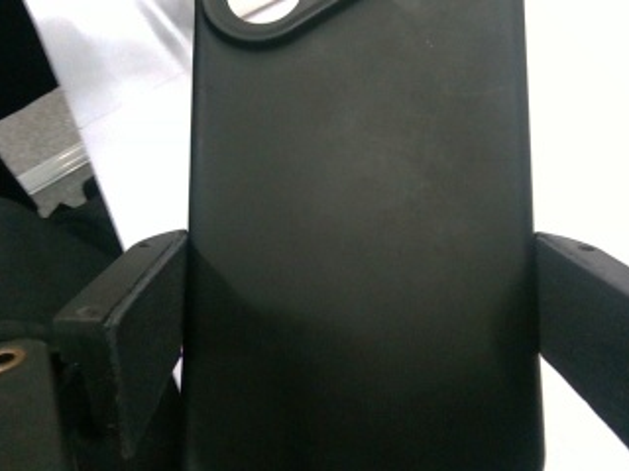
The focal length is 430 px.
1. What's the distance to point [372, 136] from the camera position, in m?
About 0.08 m from the camera.
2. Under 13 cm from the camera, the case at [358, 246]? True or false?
true
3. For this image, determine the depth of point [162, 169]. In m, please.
About 0.28 m from the camera.
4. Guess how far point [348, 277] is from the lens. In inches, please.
About 3 in.
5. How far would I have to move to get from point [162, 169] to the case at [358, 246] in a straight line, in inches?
Best guess: 9 in.
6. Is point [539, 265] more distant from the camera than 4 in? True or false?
false
